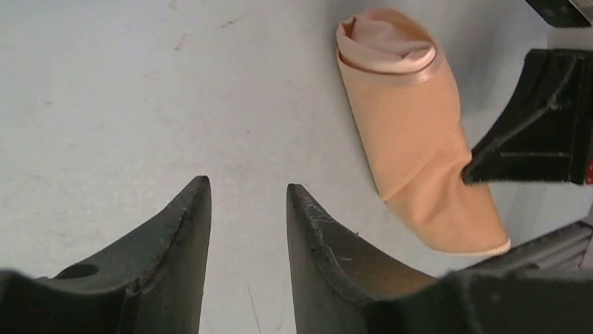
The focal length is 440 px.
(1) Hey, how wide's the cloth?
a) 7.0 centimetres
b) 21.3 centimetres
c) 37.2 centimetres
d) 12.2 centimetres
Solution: a
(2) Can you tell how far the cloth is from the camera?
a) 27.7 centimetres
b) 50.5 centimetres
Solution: a
